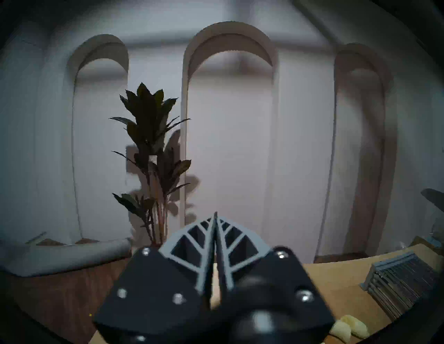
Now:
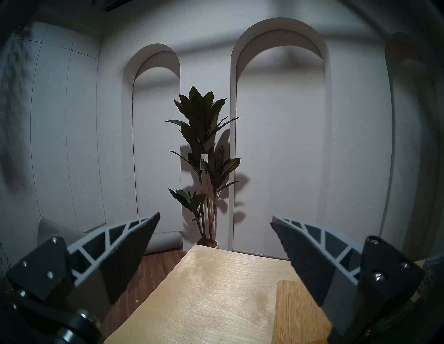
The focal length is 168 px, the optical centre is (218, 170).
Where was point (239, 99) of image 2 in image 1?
[191, 99]
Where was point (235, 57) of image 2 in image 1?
[187, 57]
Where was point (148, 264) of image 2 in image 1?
[96, 276]
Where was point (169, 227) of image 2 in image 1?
[115, 234]
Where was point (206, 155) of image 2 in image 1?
[155, 157]
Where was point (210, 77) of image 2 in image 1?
[161, 75]
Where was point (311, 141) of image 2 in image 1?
[258, 144]
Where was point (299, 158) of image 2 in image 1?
[246, 160]
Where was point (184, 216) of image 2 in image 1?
[131, 222]
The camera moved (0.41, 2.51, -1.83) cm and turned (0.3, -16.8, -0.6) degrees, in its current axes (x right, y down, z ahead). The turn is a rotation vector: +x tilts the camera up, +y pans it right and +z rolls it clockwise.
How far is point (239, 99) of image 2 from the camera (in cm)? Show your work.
In image 1: (191, 99)
Lens distortion: small
With the camera's turn undone = (191, 99) rotated by (-0.3, 16.8, 0.6) degrees = (241, 100)
Shift in x = 241 - 239 = 2 px, too small to triangulate
Depth by eye ≈ 157.3 cm
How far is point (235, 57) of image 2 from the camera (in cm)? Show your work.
In image 1: (187, 57)
Lens distortion: too large to triangulate
Depth by eye ≈ 143.6 cm
